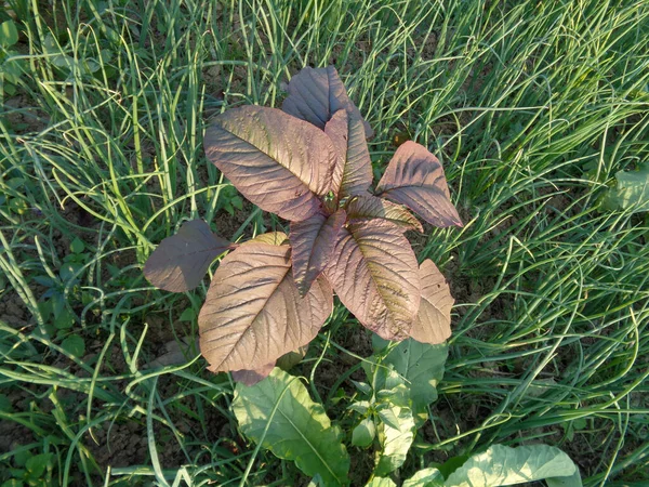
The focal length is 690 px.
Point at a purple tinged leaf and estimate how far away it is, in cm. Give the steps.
Location: (259, 310)
Edges: (206, 357), (321, 278)
Size in the image = sqrt((321 - 206)^2 + (357 - 278)^2) = 140 px
Physical size: about 11.9 cm
Depth = focal length * physical size / size in the image = 690 * 11.9 / 140 = 58.6 cm
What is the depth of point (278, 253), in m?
0.611
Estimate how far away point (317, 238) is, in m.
0.590
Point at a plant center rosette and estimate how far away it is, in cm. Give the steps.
Location: (319, 237)
Edges: (209, 367), (406, 142)
Size in the image = sqrt((406 - 209)^2 + (367 - 142)^2) = 299 px
Physical size: about 26.2 cm
Depth = focal length * physical size / size in the image = 690 * 26.2 / 299 = 60.5 cm
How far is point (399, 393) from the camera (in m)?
0.681
